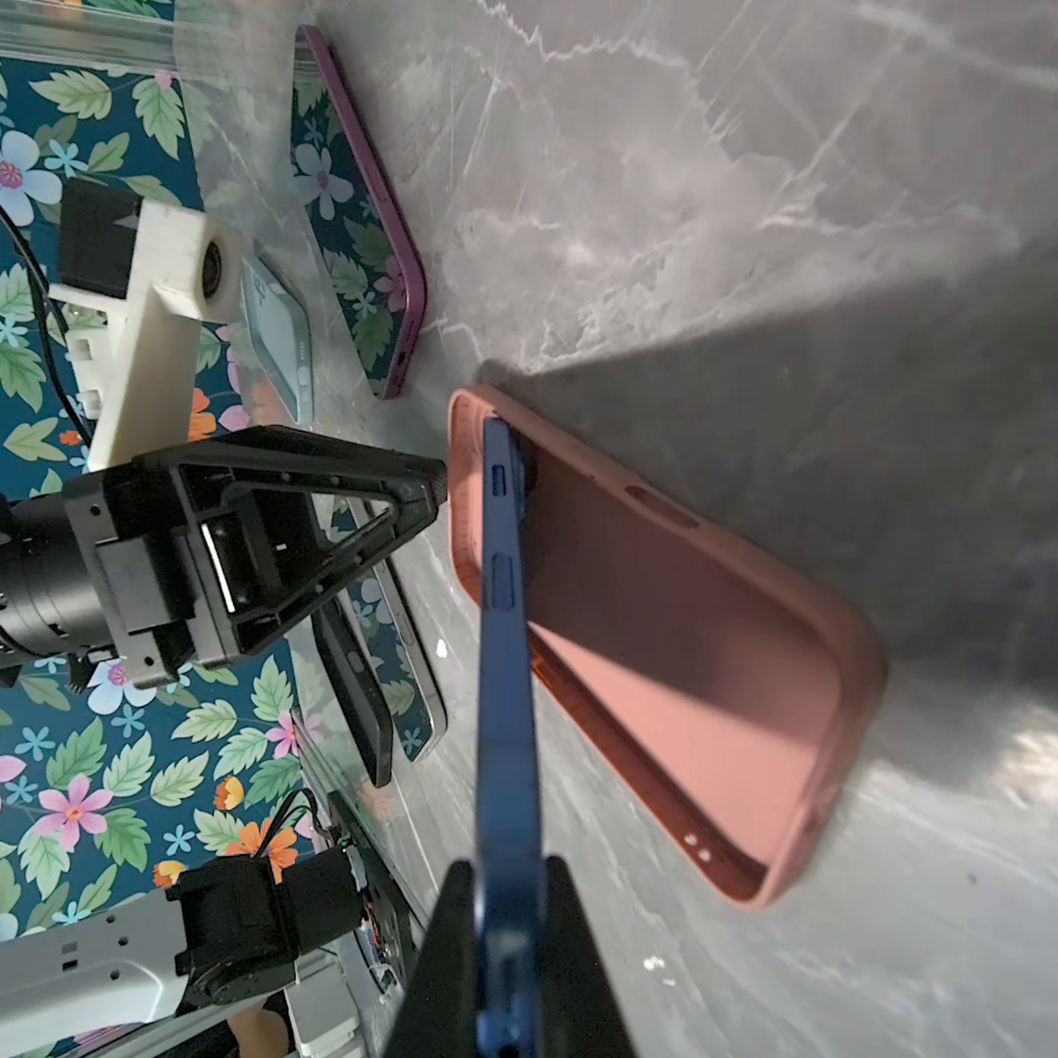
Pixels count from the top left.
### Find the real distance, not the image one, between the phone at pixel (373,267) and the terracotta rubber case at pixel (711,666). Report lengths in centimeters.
I'd say 21.0 centimeters.

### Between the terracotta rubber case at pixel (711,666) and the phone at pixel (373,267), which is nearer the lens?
The closer one is the terracotta rubber case.

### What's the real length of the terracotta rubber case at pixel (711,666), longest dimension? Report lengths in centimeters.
I make the terracotta rubber case at pixel (711,666) about 14.1 centimeters.

